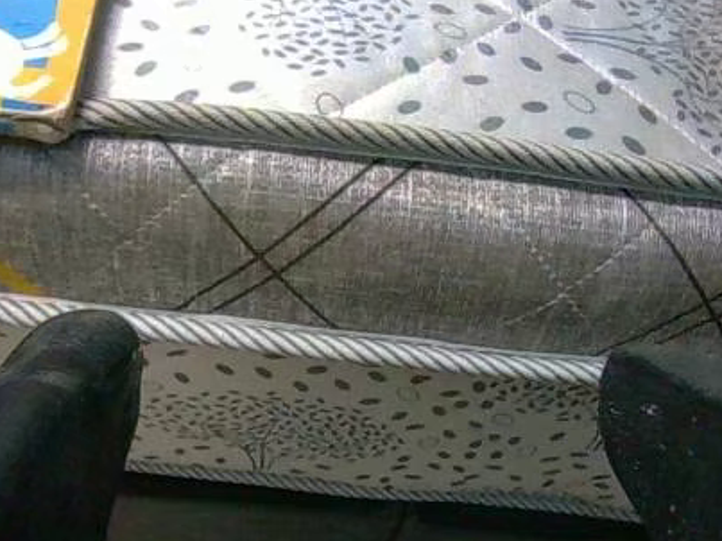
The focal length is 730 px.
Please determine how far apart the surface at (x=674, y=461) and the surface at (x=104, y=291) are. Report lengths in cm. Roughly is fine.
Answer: I get 20 cm.
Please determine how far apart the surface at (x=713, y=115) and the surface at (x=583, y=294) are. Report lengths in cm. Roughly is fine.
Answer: I get 8 cm.
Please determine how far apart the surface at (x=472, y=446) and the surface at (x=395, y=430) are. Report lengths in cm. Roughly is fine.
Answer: I get 4 cm.
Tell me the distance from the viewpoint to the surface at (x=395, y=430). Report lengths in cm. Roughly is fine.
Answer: The camera is 30 cm from the surface at (x=395, y=430).
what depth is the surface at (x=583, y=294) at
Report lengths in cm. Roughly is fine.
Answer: It's roughly 24 cm from the lens.
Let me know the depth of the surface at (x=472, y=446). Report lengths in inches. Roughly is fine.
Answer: The depth is 12 in.
